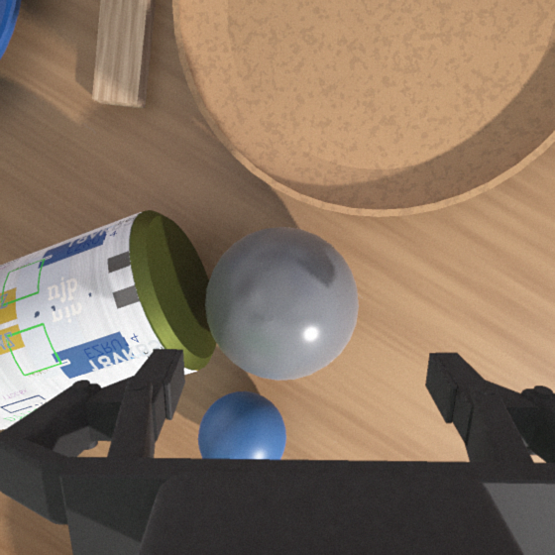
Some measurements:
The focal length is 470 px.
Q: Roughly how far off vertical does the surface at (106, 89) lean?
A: approximately 90°
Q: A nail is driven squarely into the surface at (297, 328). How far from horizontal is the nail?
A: approximately 67°
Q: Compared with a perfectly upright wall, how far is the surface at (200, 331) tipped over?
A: approximately 0°
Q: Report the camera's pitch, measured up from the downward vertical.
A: approximately 11°
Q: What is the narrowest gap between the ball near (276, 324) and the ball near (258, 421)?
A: approximately 18 millimetres
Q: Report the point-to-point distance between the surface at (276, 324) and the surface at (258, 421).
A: approximately 63 millimetres
